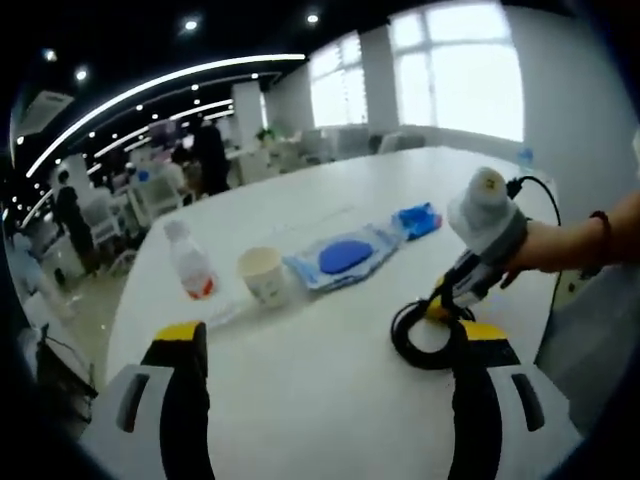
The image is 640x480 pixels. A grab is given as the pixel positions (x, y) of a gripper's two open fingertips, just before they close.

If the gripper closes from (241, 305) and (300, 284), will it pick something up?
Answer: No

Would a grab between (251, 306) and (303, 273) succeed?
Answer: No

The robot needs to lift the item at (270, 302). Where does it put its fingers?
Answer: [[237, 286], [290, 267]]

